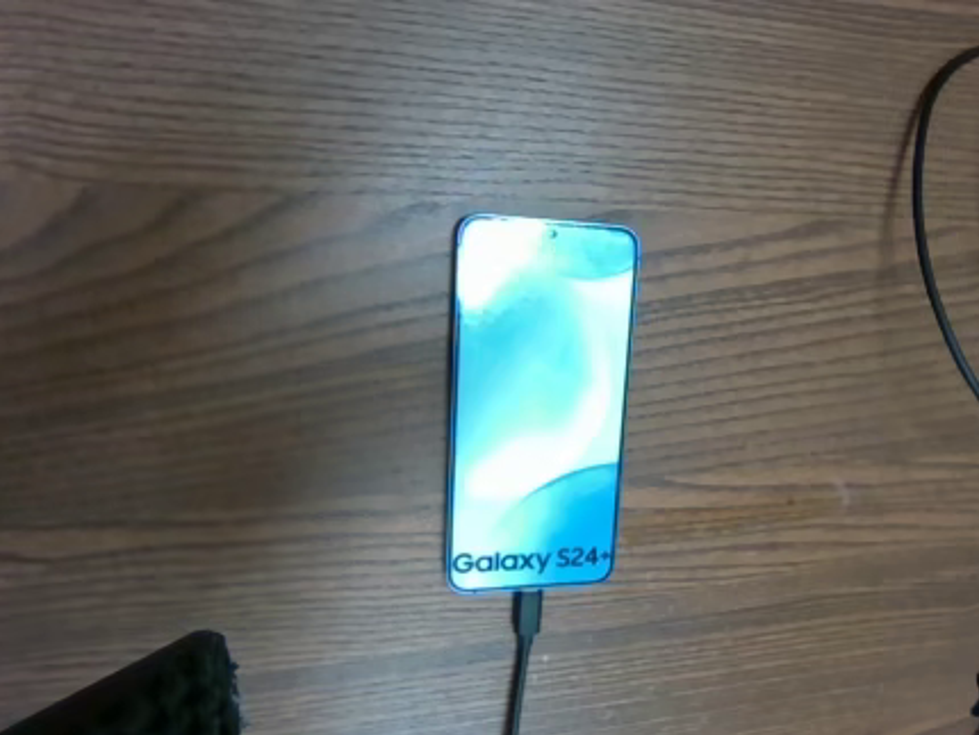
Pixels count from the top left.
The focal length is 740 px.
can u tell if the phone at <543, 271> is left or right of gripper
Left.
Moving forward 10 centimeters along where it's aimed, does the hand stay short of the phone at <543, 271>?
Yes.
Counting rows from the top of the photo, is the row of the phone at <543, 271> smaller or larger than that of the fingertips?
Smaller.
